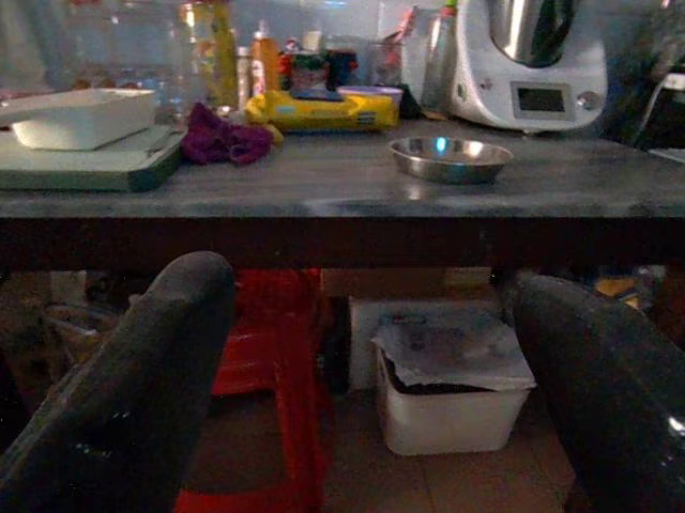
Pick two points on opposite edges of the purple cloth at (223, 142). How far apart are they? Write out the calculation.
Physical size ~ 10.8 cm
Endpoints: (187, 129), (262, 157)
Apparent size = sqrt((262 - 187)**2 + (157 - 129)**2) = 80 px
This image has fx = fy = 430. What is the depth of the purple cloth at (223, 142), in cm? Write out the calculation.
Depth = focal length * physical size / apparent size = 430 * 10.8 / 80 = 58.0 cm
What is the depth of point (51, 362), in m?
0.946
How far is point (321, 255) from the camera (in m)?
0.462
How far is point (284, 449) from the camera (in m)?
0.778
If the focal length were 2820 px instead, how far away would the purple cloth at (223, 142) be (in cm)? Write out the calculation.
Depth = focal length * physical size / apparent size = 2820 * 10.8 / 80 = 380.7 cm
